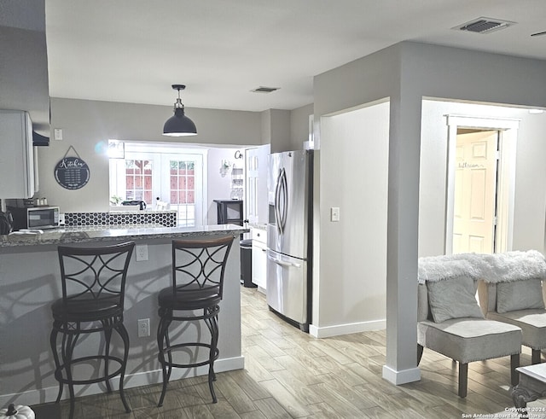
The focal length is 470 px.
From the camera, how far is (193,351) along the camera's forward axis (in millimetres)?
3527

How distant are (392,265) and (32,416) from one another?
2633 millimetres

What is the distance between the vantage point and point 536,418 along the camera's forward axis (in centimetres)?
201

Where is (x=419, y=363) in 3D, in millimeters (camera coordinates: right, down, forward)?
(1122, 1178, 3615)

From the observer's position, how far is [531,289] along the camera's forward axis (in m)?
3.85

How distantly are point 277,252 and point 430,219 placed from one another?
1.61 m

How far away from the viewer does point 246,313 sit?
530 cm

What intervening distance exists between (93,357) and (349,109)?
2708 mm

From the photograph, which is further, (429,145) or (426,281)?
(429,145)

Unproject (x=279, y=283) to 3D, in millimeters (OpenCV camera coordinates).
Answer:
(69, 795, 5047)

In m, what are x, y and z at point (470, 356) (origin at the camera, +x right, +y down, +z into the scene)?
(1.31, 0.97, 3.12)

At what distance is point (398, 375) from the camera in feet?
11.1

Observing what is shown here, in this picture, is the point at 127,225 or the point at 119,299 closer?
the point at 119,299

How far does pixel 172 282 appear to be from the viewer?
3.34 m

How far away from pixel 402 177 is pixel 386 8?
3.85ft

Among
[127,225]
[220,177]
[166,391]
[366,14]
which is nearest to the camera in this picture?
[366,14]

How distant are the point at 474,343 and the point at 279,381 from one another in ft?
4.54

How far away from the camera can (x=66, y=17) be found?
278 centimetres

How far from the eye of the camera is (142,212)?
19.9 ft

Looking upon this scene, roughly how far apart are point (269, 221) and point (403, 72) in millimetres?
2579

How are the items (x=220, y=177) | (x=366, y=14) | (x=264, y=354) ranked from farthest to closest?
(x=220, y=177) > (x=264, y=354) > (x=366, y=14)

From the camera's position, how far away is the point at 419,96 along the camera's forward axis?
333 centimetres

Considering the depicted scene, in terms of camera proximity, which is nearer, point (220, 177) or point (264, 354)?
point (264, 354)
